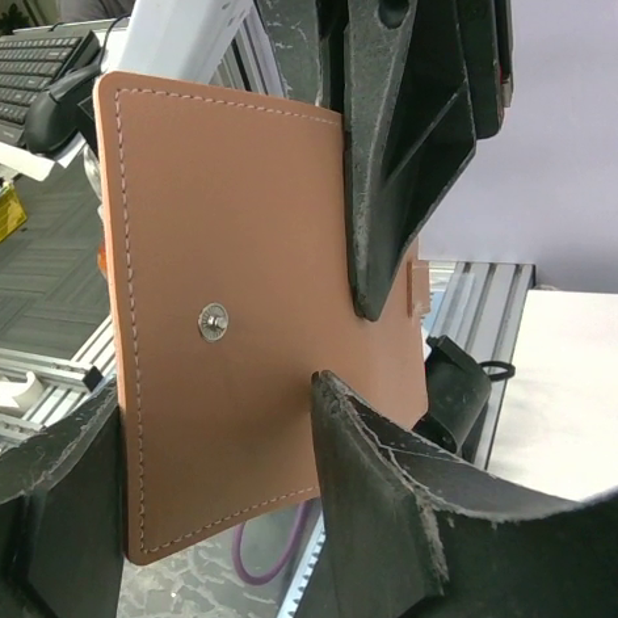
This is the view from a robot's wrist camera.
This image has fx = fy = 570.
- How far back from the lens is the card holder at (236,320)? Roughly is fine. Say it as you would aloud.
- Thirteen centimetres
